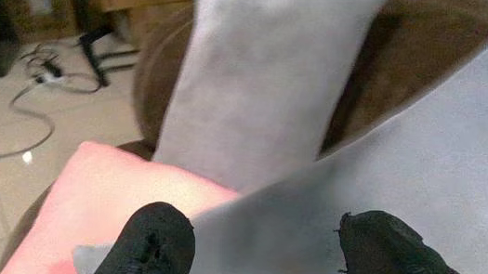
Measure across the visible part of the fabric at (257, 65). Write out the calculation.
True span ≈ 21.7 cm
Edge pixels: (188, 48), (343, 86)
Span in the image = √((343 − 188)² + (86 − 48)²) = 160 px
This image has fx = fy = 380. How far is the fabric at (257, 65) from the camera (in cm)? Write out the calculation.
Distance = focal length × true span ÷ span in the image = 380 × 21.7 ÷ 160 = 51.5 cm
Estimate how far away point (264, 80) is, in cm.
49.7
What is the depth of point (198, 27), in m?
0.516
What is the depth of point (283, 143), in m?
0.515
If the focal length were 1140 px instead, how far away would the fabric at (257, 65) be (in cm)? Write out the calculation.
Distance = focal length × true span ÷ span in the image = 1140 × 21.7 ÷ 160 = 154.6 cm
